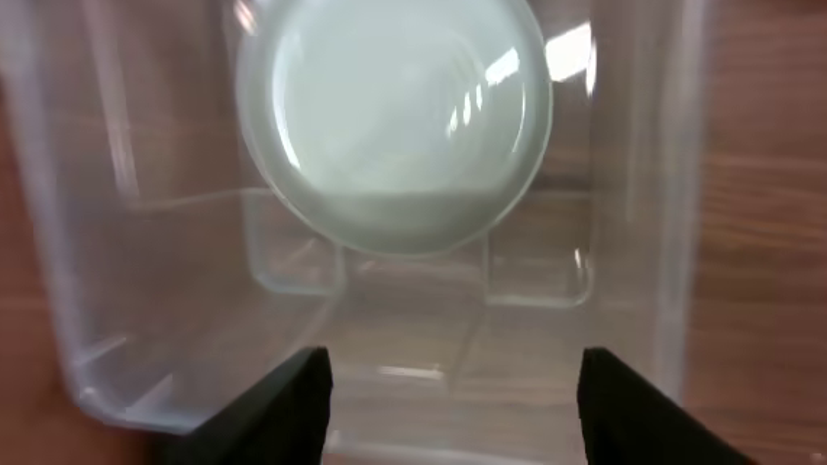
In the wrist camera view, aligning the jaws with the plate near column 393, row 103 takes a move of 1.4 inches to the left and 0.2 inches up.
Taken left-right from the claw, the container near column 668, row 161 is located 5.3 inches to the right.
Along where the gripper points, the separation between its tips and the plate near column 393, row 103 is 8.6 inches.
The distance from the camera to the container near column 668, row 161 is 11.2 inches.
